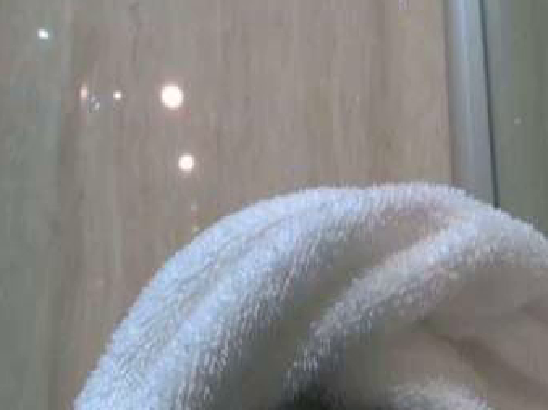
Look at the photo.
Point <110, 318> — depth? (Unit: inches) 19.8 in
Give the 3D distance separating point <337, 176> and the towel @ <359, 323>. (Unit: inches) 16.6 in
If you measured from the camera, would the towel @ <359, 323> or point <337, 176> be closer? The towel @ <359, 323>
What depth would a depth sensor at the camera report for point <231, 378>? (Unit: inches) 4.9 in
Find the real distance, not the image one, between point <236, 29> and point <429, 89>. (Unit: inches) 8.4 in
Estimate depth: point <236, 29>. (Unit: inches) 22.6 in
